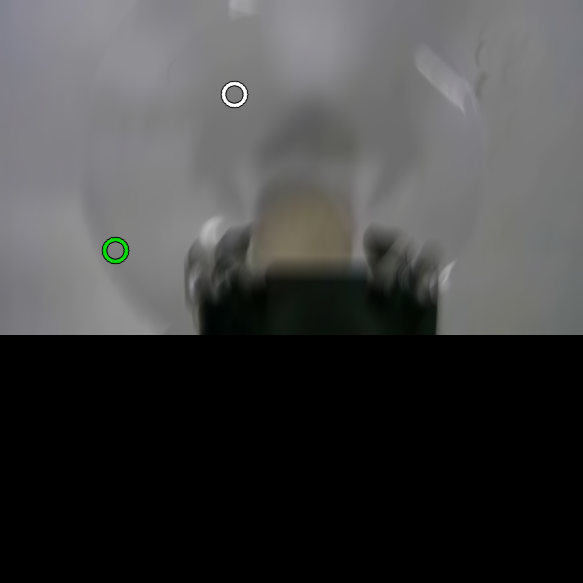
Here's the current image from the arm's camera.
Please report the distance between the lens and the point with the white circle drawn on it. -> 240 millimeters.
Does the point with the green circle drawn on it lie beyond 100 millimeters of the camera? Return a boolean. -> True
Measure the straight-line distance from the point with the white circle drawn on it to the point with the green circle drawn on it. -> It comes to 149 millimeters.
